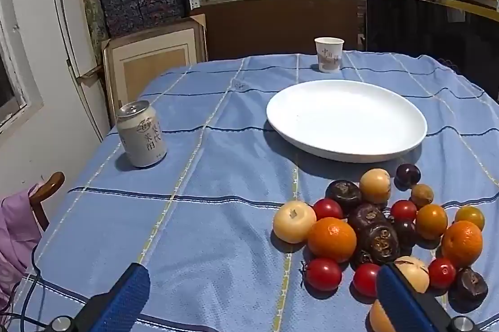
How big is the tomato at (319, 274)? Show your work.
Real span ≈ 3.1 cm
Endpoints: (305, 274), (341, 274)
Span in the image = 341 - 305 = 36 px
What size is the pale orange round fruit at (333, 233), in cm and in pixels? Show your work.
Real span ≈ 3.5 cm
Endpoints: (327, 257), (338, 219)
Span in the image = √((338 - 327)² + (257 - 219)²) = 40 px
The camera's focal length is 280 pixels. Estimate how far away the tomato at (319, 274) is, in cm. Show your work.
Distance from the camera = focal length · real span / span in the image = 280 · 3.1 / 36 = 24.1 cm
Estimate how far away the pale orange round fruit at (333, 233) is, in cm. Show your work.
Distance from the camera = focal length · real span / span in the image = 280 · 3.5 / 40 = 24.5 cm
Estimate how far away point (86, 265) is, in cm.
26.7
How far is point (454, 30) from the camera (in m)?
1.08
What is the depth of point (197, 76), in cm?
68.5
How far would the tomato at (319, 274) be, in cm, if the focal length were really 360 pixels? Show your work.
Distance from the camera = focal length · real span / span in the image = 360 · 3.1 / 36 = 31.0 cm
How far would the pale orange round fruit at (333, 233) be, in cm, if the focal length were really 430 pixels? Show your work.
Distance from the camera = focal length · real span / span in the image = 430 · 3.5 / 40 = 37.6 cm
